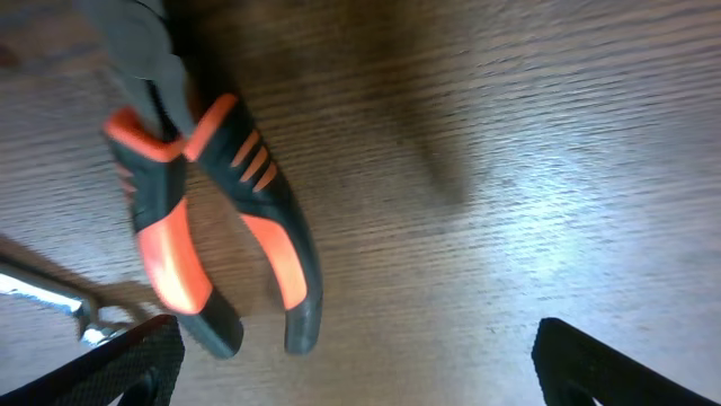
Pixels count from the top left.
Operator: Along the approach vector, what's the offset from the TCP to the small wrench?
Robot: 35 mm
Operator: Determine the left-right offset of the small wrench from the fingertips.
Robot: 122 mm to the left
